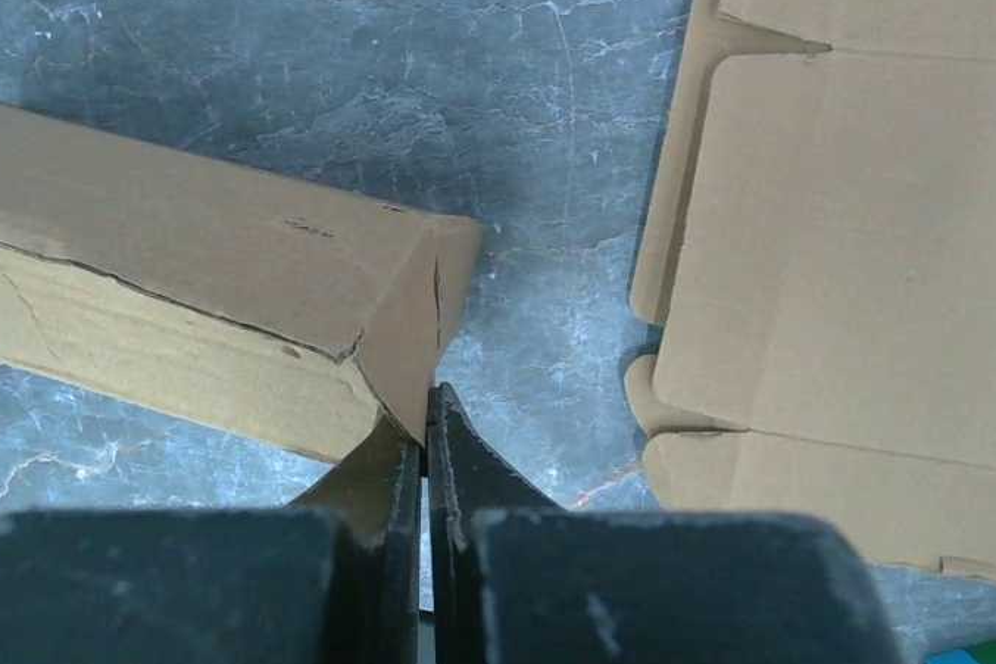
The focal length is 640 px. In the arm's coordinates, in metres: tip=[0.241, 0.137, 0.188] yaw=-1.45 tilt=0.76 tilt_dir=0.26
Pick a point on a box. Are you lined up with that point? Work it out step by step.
Box: pixel (854, 299)
Where the gripper would land if it went straight down: (476, 307)
Error right in the picture ≈ 0.178 m
Error up in the picture ≈ 0.007 m
Picture right, in the arm's axes = (cos(yaw), sin(yaw)) = (cos(-1.45), sin(-1.45)) = (0.121, -0.993)
Picture up, in the arm's axes = (-sin(yaw), cos(yaw)) = (0.993, 0.121)
Move = error right × picture right + error up × picture up = 0.178 × (0.121, -0.993) + 0.007 × (0.993, 0.121) = (0.028, -0.176) m
New position = tip + move = (0.241, 0.137) + (0.028, -0.176) = (0.269, -0.039) m
Distance to move = √(0.028² + (-0.176)²) = 0.178 m
Lined up (within 0.02 m)? 0.178 ≥ 0.02, so no
